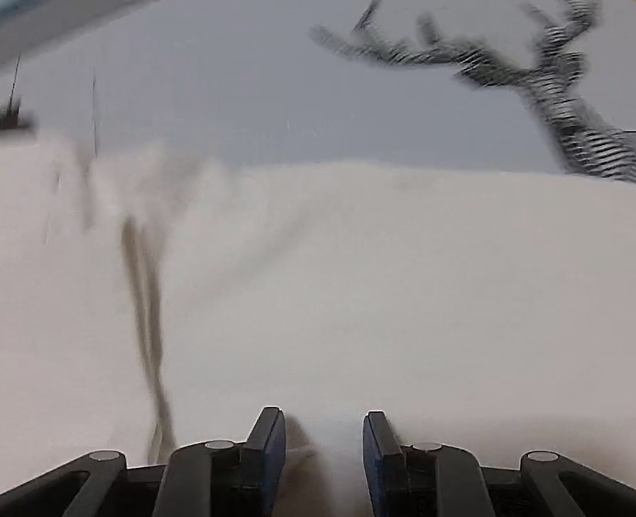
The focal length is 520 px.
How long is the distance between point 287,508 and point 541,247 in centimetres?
13.7

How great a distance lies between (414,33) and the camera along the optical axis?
0.266 metres

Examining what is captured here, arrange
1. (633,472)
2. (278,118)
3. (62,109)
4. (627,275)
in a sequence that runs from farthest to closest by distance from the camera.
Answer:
(62,109)
(278,118)
(627,275)
(633,472)

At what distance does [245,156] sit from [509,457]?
0.169 metres

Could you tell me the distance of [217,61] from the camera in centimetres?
27.6

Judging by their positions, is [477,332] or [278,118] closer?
[477,332]

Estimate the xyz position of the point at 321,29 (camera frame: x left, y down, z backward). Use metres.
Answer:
(-0.002, -0.129, -0.277)

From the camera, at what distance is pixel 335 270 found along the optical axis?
0.667 ft

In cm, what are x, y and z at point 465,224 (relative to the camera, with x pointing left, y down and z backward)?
(-5.9, -1.4, -20.6)

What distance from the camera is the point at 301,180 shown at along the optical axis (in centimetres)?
22.6

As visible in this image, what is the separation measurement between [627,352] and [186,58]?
0.267 m

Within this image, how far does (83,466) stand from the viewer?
0.273 ft

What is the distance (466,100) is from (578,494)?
20.1 centimetres

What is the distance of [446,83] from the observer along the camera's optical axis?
9.65 inches

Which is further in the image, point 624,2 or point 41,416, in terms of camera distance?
point 624,2

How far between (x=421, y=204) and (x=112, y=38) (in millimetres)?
237

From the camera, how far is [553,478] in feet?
0.257

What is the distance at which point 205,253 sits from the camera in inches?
8.48

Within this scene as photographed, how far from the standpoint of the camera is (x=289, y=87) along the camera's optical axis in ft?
0.843

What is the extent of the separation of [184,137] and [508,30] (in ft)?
0.605

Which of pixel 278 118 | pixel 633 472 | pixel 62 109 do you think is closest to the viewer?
pixel 633 472

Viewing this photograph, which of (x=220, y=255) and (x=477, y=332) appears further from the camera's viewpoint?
(x=220, y=255)

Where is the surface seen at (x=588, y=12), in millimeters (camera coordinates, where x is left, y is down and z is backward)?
(-163, -153, -266)
